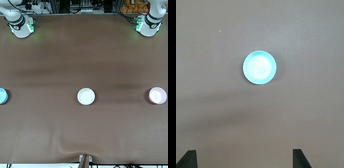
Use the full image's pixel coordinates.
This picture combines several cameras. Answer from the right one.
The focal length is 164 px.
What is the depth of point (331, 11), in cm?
59.0
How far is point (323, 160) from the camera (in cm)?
69.9
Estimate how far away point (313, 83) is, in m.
0.639
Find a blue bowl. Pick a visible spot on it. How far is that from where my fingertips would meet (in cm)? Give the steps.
Where the fingertips would meet: at (244, 152), depth ≈ 16.4 cm
Blue bowl: at (259, 67), depth ≈ 62.2 cm
Forward = object depth − fingertip depth = 62.2 − 16.4 = 45.8 cm
Right of the fingertips ≈ 2.5 cm
Down from the fingertips ≈ -15.6 cm
Distance = √(forward² + right² + down²) = √(45.8² + 2.5² + (-15.6)²) = 48.4 cm
